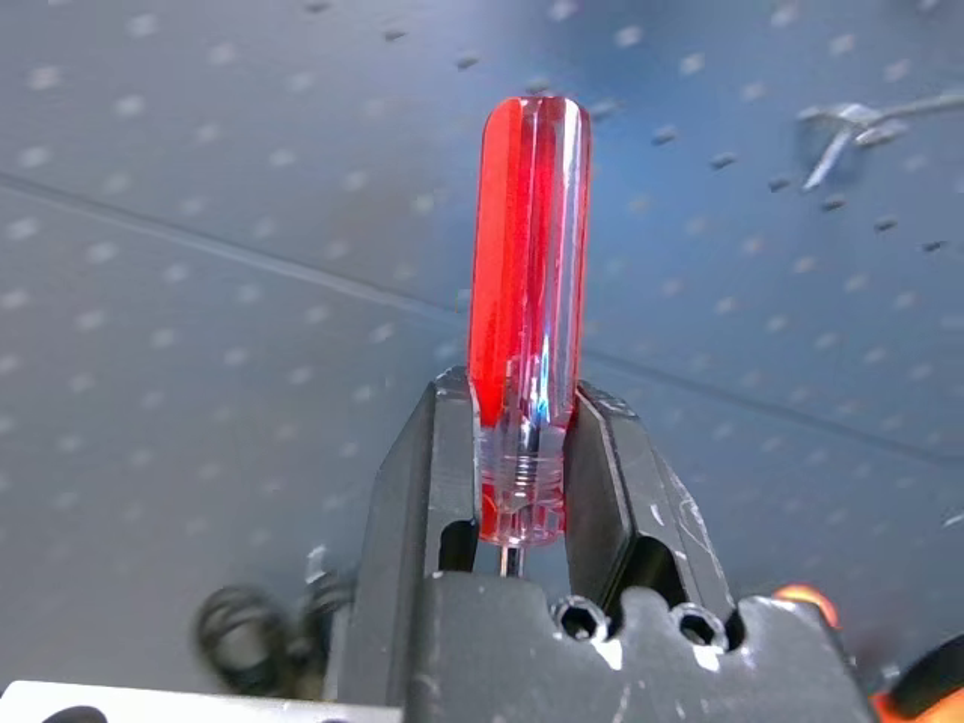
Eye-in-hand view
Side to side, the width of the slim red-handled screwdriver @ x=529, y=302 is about 22 millimeters.
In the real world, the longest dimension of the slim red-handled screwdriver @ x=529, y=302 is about 88 millimeters.
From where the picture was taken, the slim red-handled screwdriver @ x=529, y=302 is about 114 millimeters away.
